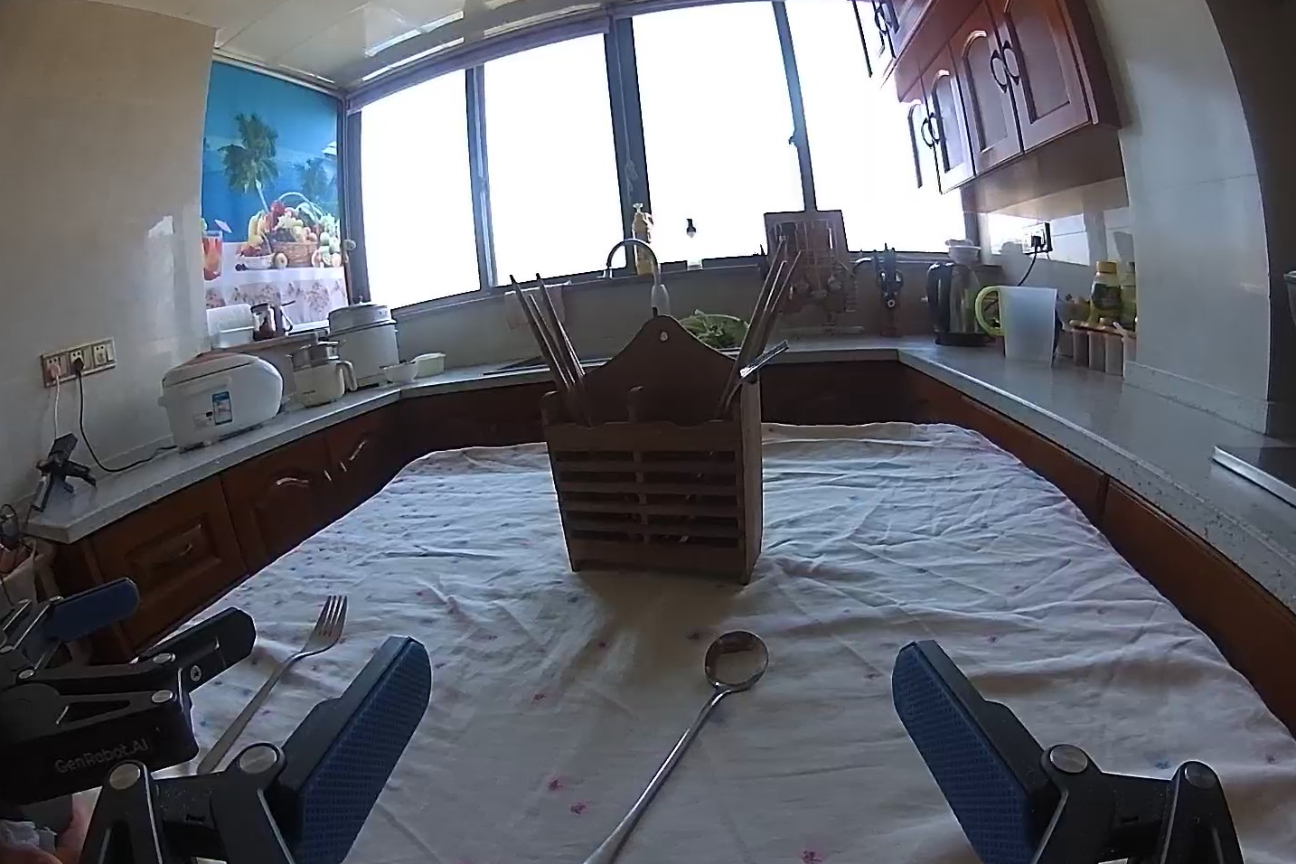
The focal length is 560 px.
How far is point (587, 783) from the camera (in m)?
0.22
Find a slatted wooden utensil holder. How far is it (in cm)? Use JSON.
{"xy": [658, 484], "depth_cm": 38.4}
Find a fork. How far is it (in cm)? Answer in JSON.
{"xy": [327, 632], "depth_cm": 34.7}
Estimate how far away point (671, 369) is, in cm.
41.9
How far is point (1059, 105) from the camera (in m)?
0.65
